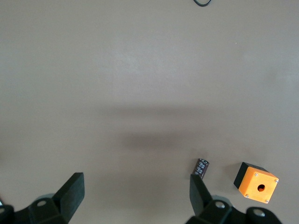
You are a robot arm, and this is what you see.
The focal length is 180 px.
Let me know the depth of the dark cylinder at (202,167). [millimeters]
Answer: It's about 509 millimeters away.
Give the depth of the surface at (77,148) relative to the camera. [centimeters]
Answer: Approximately 52.2 centimeters.
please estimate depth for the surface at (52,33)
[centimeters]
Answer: 47.0 centimeters, roughly.
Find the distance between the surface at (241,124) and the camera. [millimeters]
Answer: Around 514 millimeters.
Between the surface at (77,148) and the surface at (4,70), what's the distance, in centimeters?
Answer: Roughly 28.7 centimeters in a straight line.
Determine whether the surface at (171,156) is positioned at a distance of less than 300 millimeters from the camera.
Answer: No
